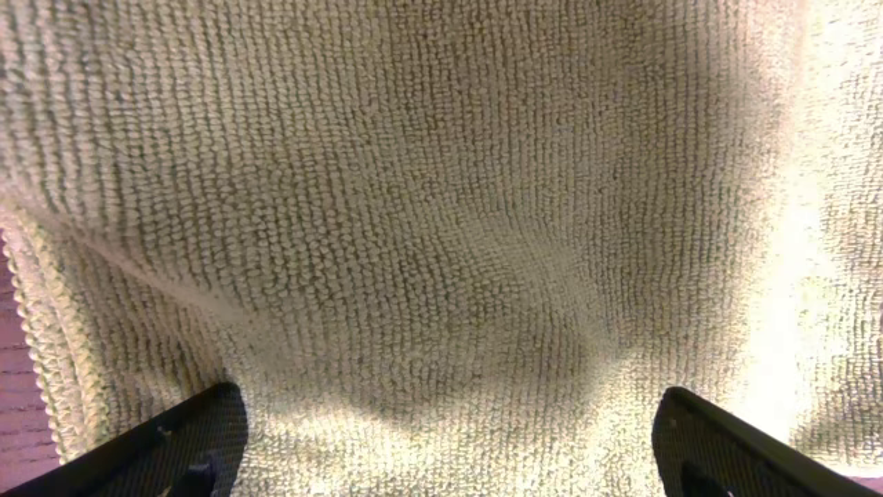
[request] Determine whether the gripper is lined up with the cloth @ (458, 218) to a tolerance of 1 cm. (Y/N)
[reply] N
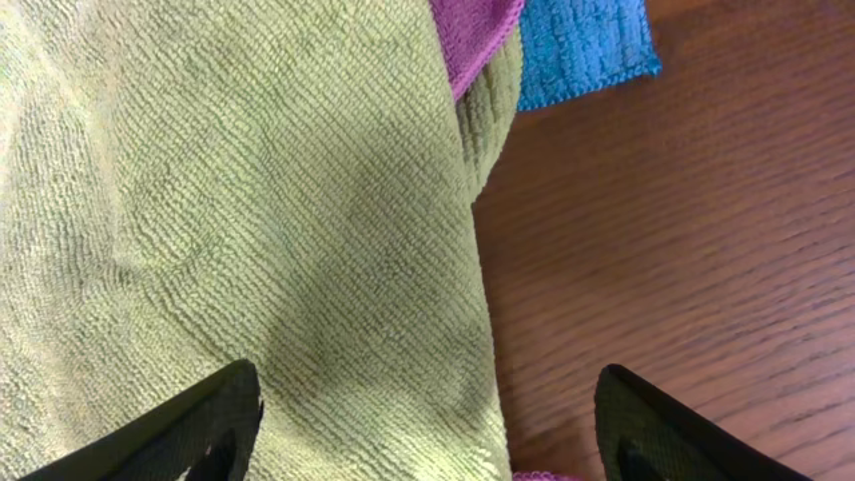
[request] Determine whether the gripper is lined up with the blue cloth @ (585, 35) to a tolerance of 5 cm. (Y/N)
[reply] N
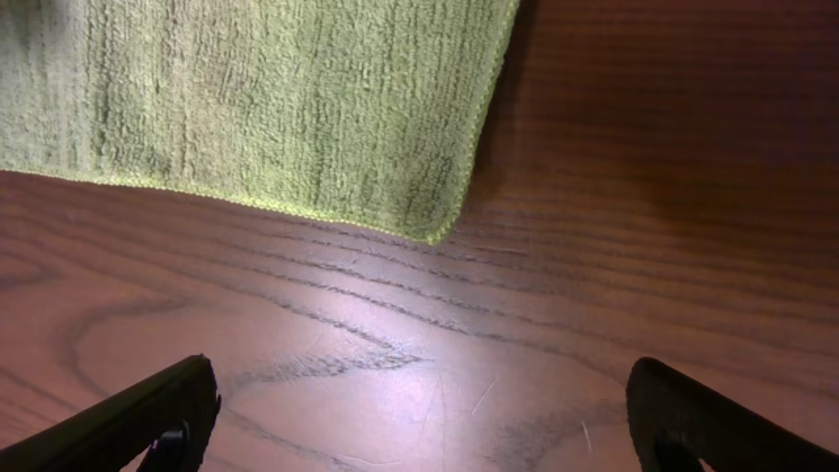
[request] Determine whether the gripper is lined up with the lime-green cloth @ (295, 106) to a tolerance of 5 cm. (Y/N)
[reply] N
